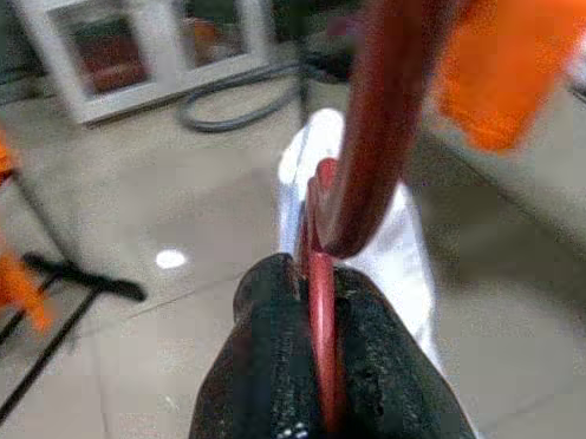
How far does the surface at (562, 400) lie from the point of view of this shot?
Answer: Approximately 862 mm.
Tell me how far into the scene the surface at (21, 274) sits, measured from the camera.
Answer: Approximately 815 mm.
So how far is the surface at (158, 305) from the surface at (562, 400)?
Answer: Approximately 835 mm.
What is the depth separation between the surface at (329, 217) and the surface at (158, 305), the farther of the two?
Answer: Approximately 1015 mm.
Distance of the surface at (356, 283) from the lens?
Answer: Approximately 76 mm.
